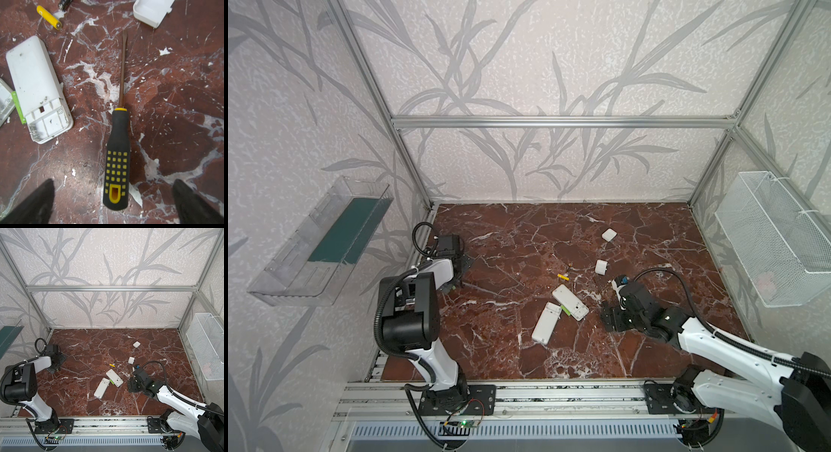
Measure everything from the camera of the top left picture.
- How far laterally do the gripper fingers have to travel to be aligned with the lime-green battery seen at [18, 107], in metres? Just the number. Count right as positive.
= -0.120
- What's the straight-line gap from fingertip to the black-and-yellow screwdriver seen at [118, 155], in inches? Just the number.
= 1.2
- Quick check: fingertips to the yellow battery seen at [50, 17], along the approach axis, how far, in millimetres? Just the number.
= 152
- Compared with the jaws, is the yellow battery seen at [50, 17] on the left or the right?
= left
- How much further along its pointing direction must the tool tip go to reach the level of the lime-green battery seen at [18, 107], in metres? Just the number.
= 0.091
